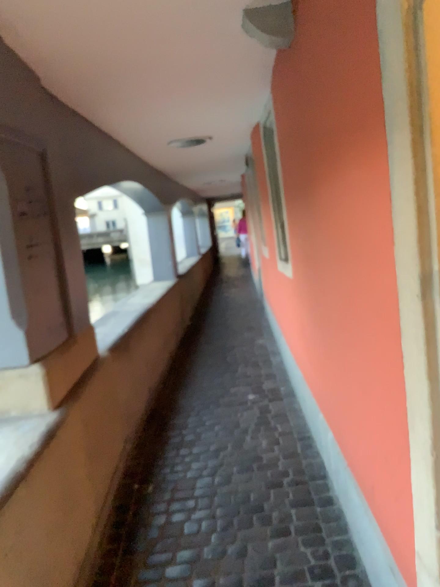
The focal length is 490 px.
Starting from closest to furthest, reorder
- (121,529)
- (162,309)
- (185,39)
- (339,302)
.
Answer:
(339,302), (185,39), (121,529), (162,309)

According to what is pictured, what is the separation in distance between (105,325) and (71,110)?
1467 mm

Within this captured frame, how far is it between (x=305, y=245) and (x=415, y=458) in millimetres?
1358

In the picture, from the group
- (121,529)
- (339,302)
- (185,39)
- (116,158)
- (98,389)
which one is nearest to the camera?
(339,302)

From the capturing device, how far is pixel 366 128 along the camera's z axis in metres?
1.16

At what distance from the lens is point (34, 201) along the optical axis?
2.13 m

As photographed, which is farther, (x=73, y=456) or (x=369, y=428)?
(x=73, y=456)

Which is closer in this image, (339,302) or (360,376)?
(360,376)

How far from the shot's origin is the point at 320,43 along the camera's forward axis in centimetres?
147

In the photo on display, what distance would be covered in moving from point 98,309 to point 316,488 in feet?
7.11

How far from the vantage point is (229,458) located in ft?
9.14

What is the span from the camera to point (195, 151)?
4.62m

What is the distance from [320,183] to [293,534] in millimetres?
1445

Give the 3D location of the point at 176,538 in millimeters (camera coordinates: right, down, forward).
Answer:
(-185, 1094, 2146)

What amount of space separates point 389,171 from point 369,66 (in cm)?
25

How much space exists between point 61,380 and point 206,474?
976mm

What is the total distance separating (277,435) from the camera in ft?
9.81

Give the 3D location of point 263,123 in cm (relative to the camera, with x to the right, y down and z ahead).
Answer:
(33, -120, 363)

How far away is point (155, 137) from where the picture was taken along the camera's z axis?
382 cm

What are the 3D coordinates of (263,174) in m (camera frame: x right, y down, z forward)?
(0.36, -0.92, 4.01)

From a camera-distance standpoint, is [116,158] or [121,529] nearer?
[121,529]

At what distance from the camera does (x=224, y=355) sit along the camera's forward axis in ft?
15.8

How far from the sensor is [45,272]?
220 cm
